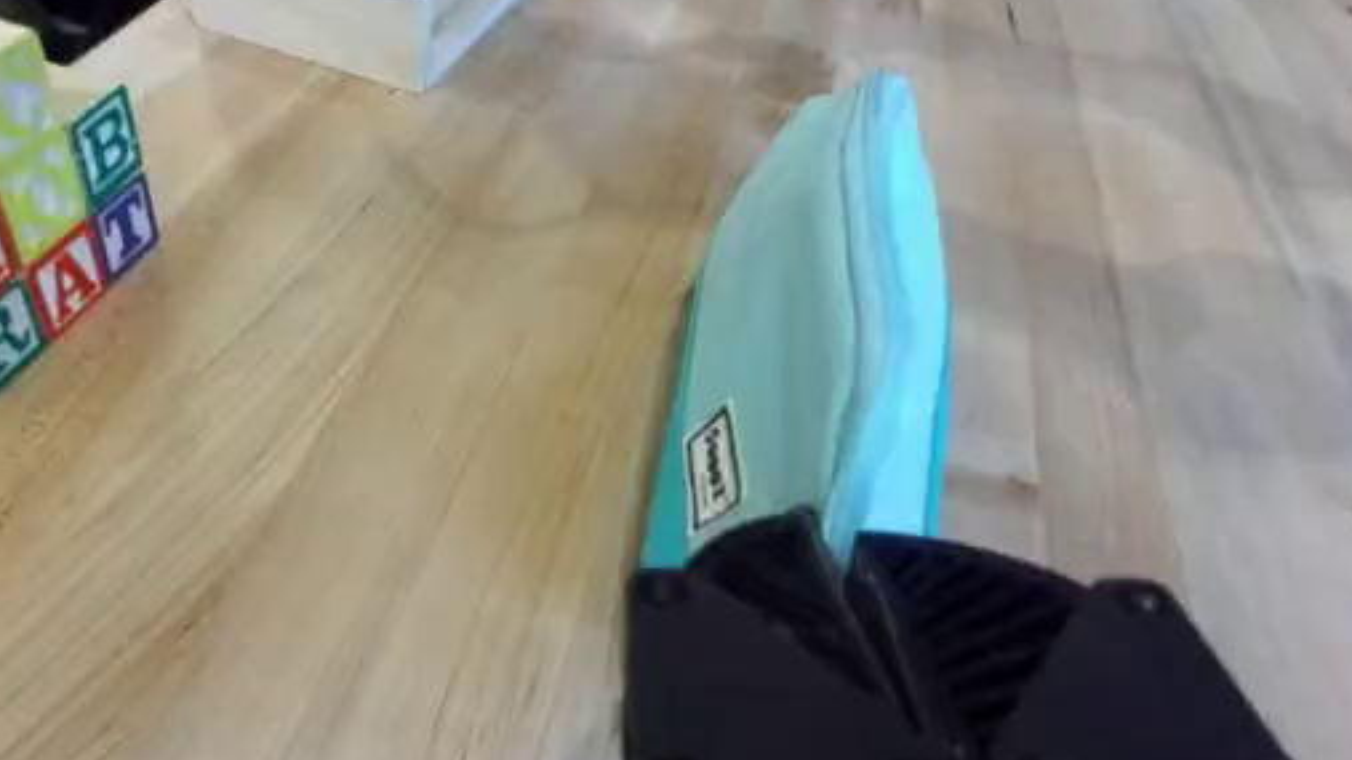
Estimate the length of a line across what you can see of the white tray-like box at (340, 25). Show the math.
Physical size ≈ 13.1 cm
Endpoints: (204, 25), (492, 25)
Size in pixels = 492 - 204 = 288 px
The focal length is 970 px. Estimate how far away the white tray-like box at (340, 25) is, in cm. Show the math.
Depth = focal length * physical size / size in pixels = 970 * 13.1 / 288 = 44.1 cm
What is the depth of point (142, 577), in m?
0.25
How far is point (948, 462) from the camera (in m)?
0.33
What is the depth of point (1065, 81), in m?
0.55
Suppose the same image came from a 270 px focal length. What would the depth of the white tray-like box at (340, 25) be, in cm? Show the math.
Depth = focal length * physical size / size in pixels = 270 * 13.1 / 288 = 12.3 cm
